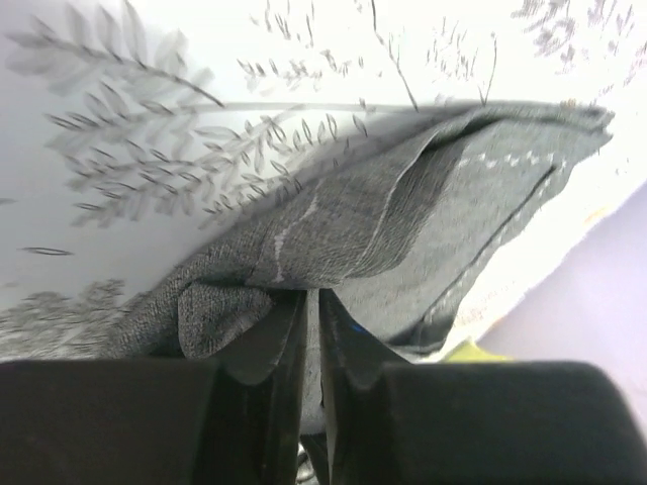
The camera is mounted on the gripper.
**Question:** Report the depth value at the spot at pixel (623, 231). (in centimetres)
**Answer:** About 55.1 cm.

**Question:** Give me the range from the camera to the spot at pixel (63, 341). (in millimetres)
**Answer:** About 107 mm.

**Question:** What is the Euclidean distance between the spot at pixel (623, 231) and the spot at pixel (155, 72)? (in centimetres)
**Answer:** About 66.6 cm.

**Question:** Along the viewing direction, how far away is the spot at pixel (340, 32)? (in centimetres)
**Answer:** About 8.8 cm.

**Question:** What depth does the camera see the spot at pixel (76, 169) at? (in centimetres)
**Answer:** About 7.7 cm.

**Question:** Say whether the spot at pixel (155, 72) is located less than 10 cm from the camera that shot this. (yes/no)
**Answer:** Yes.

